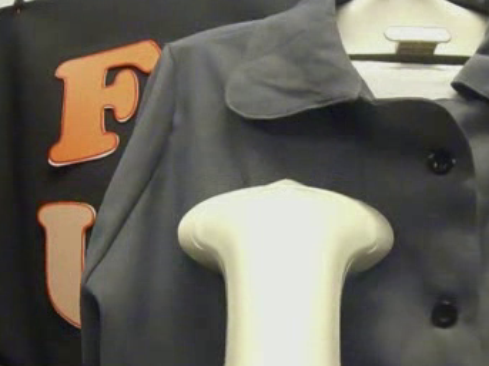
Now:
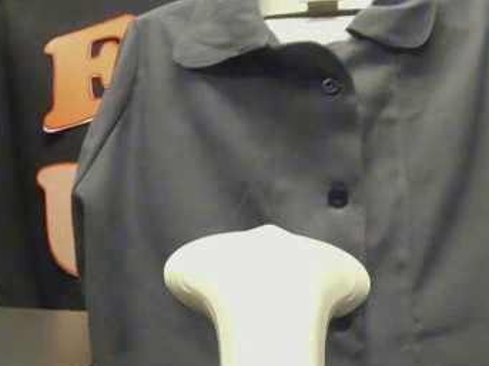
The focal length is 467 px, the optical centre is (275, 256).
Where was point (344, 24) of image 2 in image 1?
[447, 76]
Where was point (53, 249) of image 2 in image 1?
[52, 295]
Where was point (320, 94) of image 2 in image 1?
[424, 170]
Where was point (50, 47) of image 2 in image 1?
[62, 70]
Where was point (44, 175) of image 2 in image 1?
[47, 214]
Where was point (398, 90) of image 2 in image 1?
out of view
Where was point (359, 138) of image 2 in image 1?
[477, 237]
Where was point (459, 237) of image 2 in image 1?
out of view
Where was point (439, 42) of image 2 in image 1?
out of view
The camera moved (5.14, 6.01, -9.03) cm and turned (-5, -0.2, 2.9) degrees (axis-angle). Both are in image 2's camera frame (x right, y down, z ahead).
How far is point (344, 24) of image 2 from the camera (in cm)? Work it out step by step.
In image 1: (447, 76)
Lens distortion: too large to triangulate
Estimated depth ≈ 36.3 cm
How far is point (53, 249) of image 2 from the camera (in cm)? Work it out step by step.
In image 1: (52, 295)
Lens distortion: too large to triangulate
Estimated depth ≈ 115.6 cm
